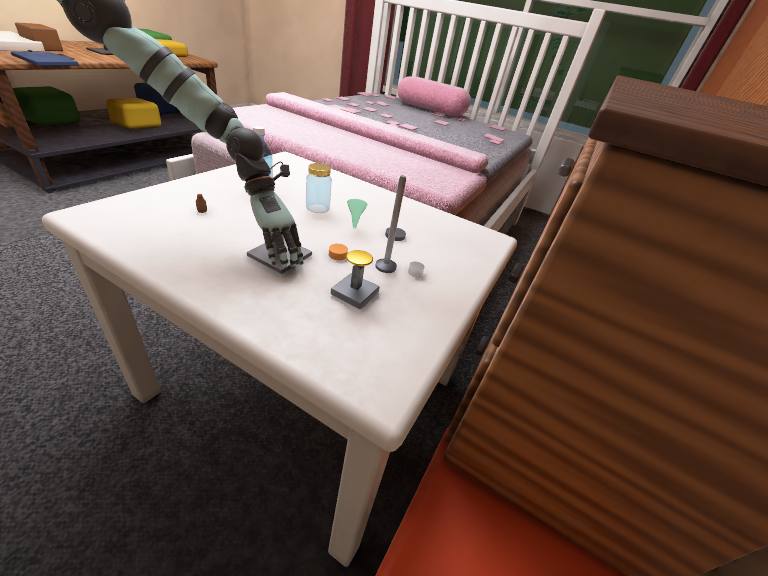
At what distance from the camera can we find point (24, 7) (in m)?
2.46

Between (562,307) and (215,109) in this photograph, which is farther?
(215,109)

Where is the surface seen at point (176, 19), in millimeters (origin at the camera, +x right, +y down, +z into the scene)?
(-1937, -2506, 3296)

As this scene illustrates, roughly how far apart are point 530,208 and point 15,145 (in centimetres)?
368.6

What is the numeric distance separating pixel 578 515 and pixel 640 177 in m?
0.61

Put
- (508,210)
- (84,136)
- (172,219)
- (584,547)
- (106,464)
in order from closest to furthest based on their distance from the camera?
(584,547) < (172,219) < (106,464) < (508,210) < (84,136)

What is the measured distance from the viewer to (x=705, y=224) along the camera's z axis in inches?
14.34

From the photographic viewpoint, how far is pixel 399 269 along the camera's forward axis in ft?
2.94

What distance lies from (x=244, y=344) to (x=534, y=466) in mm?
577

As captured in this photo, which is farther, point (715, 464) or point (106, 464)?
point (106, 464)

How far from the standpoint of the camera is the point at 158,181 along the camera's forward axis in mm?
2615

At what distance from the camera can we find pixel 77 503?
1.00 meters

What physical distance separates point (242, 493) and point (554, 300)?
1.09m

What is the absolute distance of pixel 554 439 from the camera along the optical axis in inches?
23.55

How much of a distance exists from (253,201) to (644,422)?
798mm

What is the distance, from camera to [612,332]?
0.46 m

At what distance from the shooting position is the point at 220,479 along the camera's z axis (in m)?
1.11

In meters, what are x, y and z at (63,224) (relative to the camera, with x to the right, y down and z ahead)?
(-0.750, -0.149, 0.827)

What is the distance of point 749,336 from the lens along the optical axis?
391mm

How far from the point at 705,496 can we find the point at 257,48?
492.7 cm

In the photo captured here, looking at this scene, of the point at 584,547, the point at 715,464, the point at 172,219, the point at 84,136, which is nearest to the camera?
the point at 715,464

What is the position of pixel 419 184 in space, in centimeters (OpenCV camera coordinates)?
(14.0, -40.7, 138.8)

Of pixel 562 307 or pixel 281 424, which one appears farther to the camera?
pixel 281 424
